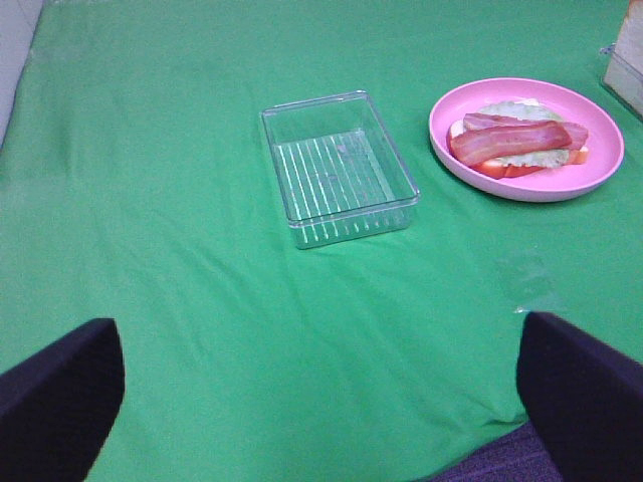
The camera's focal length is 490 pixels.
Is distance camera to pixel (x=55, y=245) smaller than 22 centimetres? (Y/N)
N.
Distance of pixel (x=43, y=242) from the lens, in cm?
52.6 centimetres.
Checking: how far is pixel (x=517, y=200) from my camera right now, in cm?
52.9 centimetres.
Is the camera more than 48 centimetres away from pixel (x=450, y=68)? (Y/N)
Y.
